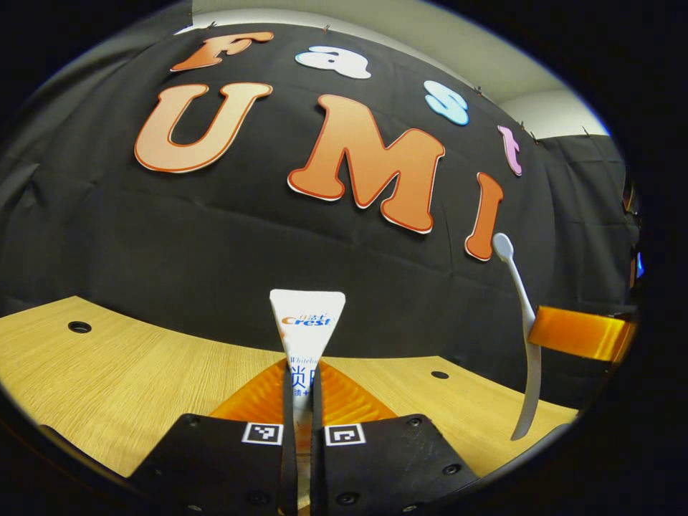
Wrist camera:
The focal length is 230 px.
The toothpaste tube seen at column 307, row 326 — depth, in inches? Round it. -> 5 in
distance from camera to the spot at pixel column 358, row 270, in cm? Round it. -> 54 cm
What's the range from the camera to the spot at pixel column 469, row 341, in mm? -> 756 mm
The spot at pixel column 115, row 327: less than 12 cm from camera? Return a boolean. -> false
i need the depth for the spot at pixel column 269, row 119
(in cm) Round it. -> 41 cm
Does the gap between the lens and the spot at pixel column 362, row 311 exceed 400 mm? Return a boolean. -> true
